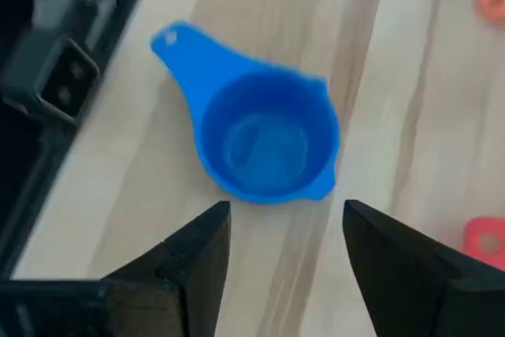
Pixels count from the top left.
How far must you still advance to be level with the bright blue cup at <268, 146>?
120 millimetres
